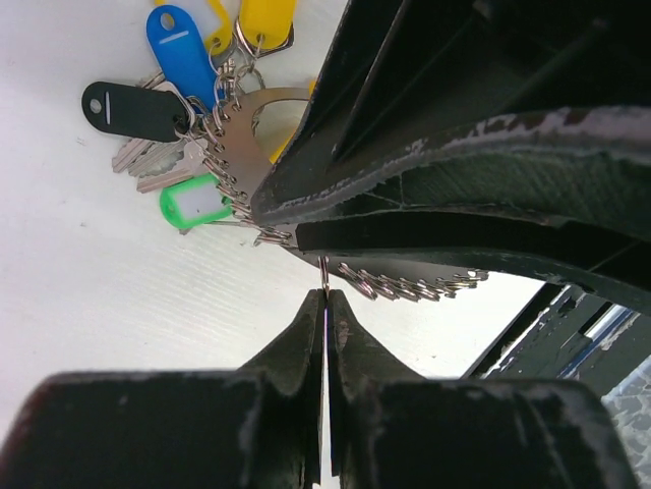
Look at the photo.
**To bring the yellow tag at (267, 18) to the black tag at (133, 110), should the robot move it toward the left or the right side of the image?**
left

**In the wrist camera image, which vertical direction is the black tag at (133, 110) from the green tag at (195, 202)? Reply with down or up.**
up

**To get to the blue tag at (175, 46), does the green tag at (195, 202) need to travel up or down in the frame?**
up

**Is the width of the black tag at (133, 110) smaller than 1 cm?**
no

